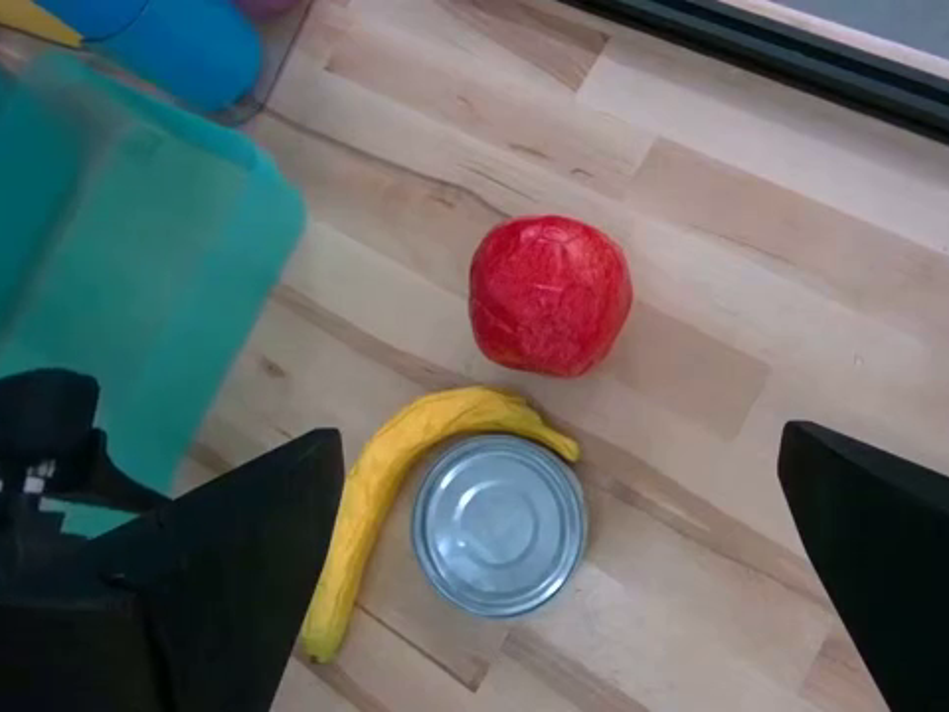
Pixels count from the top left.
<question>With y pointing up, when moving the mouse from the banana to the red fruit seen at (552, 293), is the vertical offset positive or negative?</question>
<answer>Positive</answer>
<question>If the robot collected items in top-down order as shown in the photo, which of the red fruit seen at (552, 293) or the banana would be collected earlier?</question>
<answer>The red fruit</answer>
